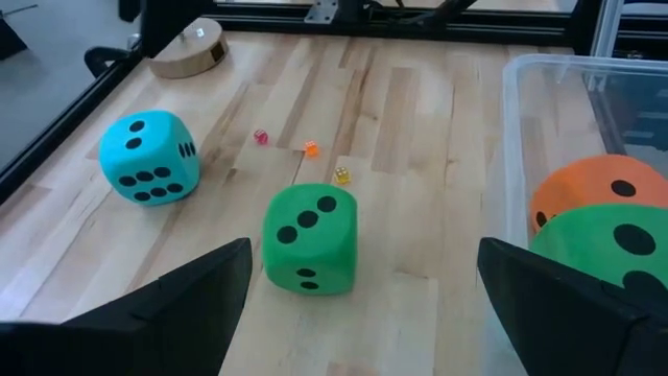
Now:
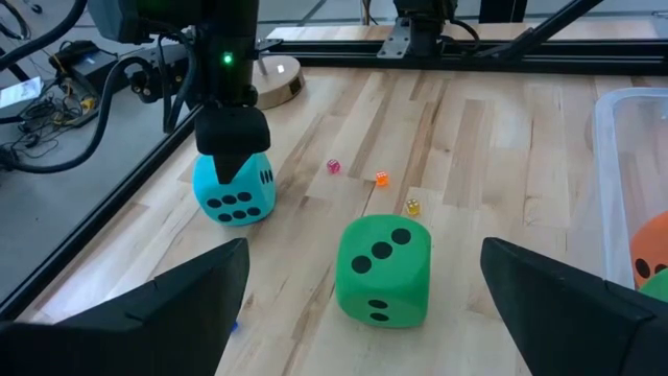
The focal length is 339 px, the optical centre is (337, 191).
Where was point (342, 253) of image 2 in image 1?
[268, 224]
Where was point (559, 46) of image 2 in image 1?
[478, 15]
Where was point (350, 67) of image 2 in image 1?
[276, 32]
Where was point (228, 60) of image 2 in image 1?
moved
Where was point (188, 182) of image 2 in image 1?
[97, 159]
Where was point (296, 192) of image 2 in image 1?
[223, 165]
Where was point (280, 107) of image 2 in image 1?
[202, 74]
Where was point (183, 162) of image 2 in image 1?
[90, 137]
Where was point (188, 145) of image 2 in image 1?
[97, 117]
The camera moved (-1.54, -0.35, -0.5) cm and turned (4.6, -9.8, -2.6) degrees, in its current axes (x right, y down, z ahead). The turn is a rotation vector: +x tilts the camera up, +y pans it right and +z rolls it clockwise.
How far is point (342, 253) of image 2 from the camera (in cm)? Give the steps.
Same point in image 1: (268, 224)
Lens distortion: small
Without the rotation = (268, 224) rotated by (-4.6, 9.8, 2.6) degrees = (324, 249)
Disparity in x = 324 - 342 = -18 px
Pixels from centre = 324 - 337 = -13 px
Depth = (focal length × move right - pixels from centre × move ahead) / disparity = (339 × (-1.54) - (-13) × (-0.5)) / (-18) = (-522.06 - 6.5) / (-18) = -528.56 / (-18) = 29.4 cm
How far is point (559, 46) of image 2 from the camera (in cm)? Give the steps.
Same point in image 1: (478, 15)
Lens distortion: small
Without the rotation = (478, 15) rotated by (-4.6, 9.8, 2.6) degrees = (553, 42)
Disparity in x = 553 - 559 = -6 px, too small to triangulate
Depth by eye ≈ 55.2 cm
